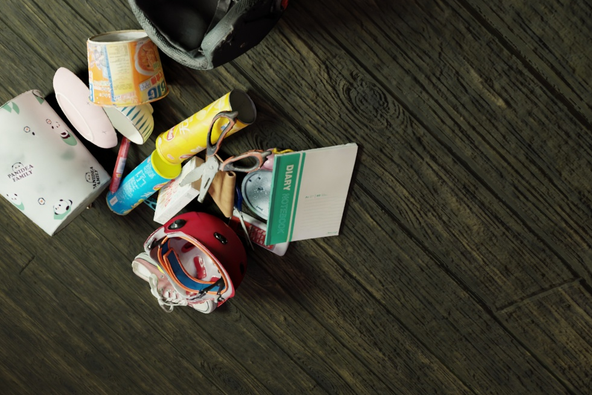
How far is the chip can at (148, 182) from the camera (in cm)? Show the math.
Edges: (112, 211), (167, 161)
True size parallel to the image plane ~ 16.1 cm
Apparent size = sqrt((167 - 112)**2 + (211 - 161)**2) = 74 px
Focal length ~ 550 px
Depth = focal length * true size / apparent size = 550 * 16.1 / 74 = 119.7 cm
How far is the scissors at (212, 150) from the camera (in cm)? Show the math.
Edges: (199, 202), (263, 151)
True size parallel to the image plane ~ 14.7 cm
Apparent size = sqrt((263 - 199)**2 + (202 - 151)**2) = 82 px
Depth = focal length * true size / apparent size = 550 * 14.7 / 82 = 98.6 cm
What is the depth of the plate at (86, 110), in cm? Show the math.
Edges: (56, 70), (110, 148)
True size parallel to the image plane ~ 19.5 cm
Apparent size = sqrt((110 - 56)**2 + (148 - 70)**2) = 95 px
Depth = focal length * true size / apparent size = 550 * 19.5 / 95 = 112.9 cm
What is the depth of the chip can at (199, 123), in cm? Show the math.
Edges: (160, 156), (252, 100)
True size parallel to the image plane ~ 20.4 cm
Apparent size = sqrt((252 - 160)**2 + (156 - 100)**2) = 108 px
Depth = focal length * true size / apparent size = 550 * 20.4 / 108 = 103.9 cm
